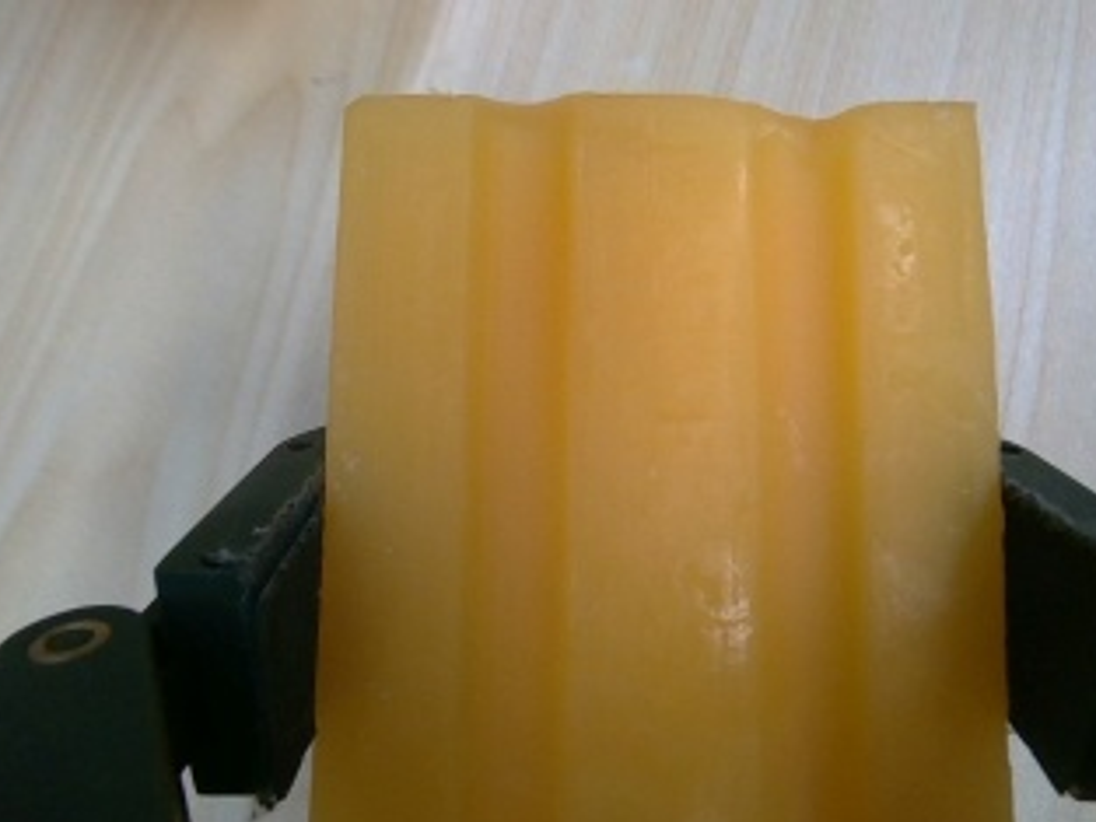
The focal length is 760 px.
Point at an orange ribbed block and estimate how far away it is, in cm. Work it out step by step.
Location: (663, 641)
Edges: (330, 468), (996, 468)
Size in pixels = 996 - 330 = 666 px
Real size ≈ 6.6 cm
Distance from the camera = focal length · real size / size in pixels = 760 · 6.6 / 666 = 7.5 cm
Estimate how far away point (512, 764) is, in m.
0.071
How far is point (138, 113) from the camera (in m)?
0.156
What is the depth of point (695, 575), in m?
0.072
